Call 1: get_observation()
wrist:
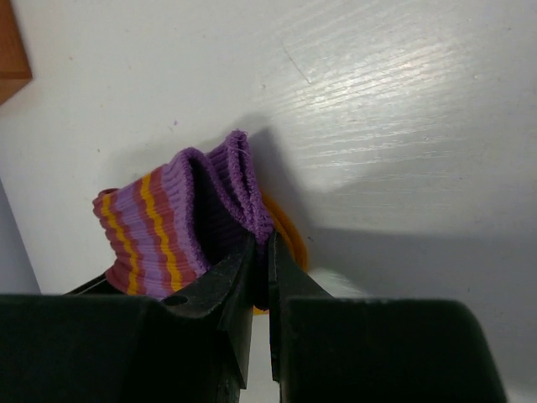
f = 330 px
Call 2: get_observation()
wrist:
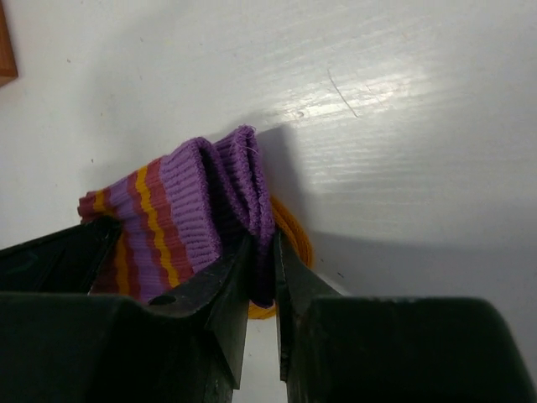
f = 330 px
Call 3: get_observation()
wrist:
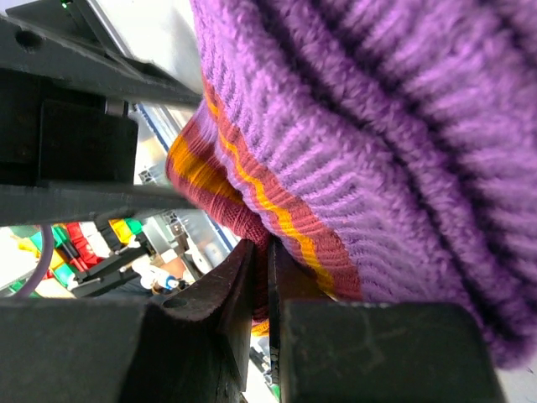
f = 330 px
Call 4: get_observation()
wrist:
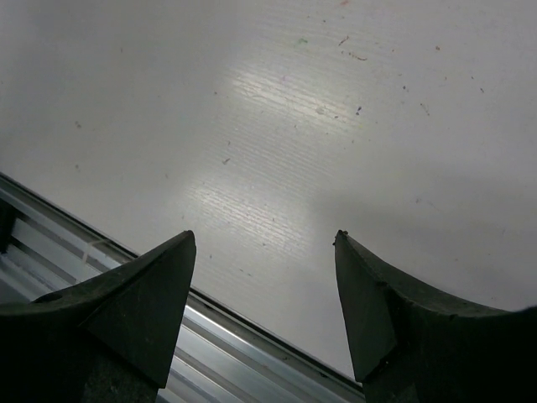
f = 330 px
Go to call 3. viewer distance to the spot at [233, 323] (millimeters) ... 85
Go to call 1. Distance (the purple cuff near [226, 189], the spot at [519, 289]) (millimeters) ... 110
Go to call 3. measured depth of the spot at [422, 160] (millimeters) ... 54
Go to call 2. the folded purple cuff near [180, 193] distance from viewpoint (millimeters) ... 150
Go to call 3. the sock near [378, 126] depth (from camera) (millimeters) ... 56
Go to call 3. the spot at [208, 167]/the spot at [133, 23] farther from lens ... spot at [133, 23]
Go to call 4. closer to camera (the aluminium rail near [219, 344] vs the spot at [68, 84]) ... aluminium rail near [219, 344]
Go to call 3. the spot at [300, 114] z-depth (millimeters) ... 58
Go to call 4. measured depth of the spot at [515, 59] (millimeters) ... 202
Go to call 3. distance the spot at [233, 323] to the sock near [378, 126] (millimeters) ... 60
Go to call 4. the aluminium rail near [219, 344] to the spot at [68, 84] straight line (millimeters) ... 283
